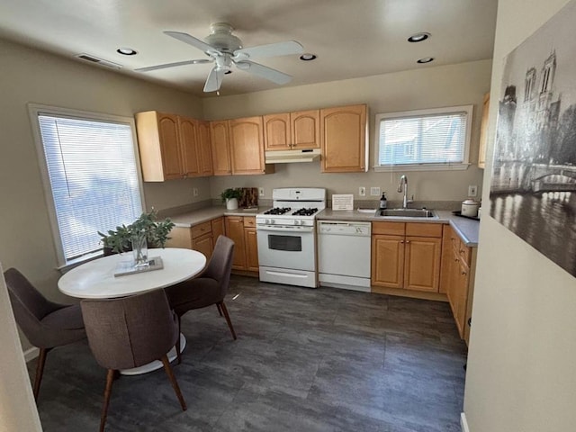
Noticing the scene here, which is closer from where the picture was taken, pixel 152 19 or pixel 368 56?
pixel 152 19

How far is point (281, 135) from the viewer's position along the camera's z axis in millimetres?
3771

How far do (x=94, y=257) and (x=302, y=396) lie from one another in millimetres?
2430

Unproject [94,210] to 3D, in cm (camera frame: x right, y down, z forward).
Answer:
(-201, -6, 298)

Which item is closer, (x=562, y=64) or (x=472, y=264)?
(x=562, y=64)

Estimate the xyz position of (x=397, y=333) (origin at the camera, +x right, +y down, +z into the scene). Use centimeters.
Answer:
(99, 106, 260)

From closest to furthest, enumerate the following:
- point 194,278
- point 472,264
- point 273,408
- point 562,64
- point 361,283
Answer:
point 562,64, point 273,408, point 472,264, point 194,278, point 361,283

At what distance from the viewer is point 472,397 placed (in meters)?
1.51

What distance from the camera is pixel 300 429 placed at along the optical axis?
170cm

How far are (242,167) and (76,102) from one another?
1949 mm

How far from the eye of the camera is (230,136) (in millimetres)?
4059

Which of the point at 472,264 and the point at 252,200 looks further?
the point at 252,200

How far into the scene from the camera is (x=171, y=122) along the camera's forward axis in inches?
138

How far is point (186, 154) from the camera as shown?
12.3 feet

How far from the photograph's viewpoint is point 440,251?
9.83 feet

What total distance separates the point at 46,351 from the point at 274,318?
181 cm

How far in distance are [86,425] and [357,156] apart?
336 centimetres

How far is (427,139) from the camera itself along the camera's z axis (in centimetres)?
343

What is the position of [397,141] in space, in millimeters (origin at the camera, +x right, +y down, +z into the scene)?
(1352, -918, 3559)

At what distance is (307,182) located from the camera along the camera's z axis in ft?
13.4

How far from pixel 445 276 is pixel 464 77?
86.1 inches

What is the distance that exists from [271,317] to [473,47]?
3244 mm

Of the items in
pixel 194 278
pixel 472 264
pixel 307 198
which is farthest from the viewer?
pixel 307 198
